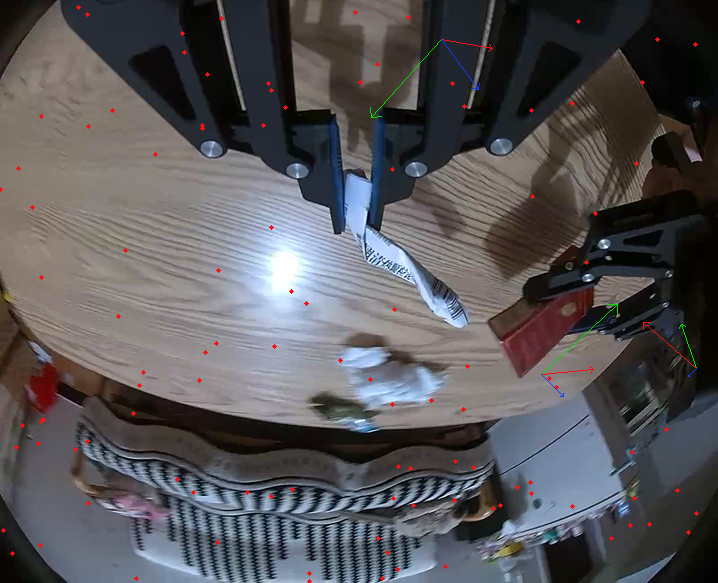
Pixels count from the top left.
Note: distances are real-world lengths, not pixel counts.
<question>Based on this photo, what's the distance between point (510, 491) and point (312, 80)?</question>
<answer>188.5 cm</answer>
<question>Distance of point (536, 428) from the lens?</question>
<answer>111.6 cm</answer>
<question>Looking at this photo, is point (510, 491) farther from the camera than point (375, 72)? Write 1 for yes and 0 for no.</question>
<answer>1</answer>
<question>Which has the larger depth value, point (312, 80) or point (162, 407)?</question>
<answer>point (162, 407)</answer>
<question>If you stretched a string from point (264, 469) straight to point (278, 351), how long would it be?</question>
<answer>68.8 cm</answer>
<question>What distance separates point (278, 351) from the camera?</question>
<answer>23.3 cm</answer>
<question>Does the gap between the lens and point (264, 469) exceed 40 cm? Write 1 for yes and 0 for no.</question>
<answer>1</answer>
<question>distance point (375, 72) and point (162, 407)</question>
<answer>102.6 cm</answer>
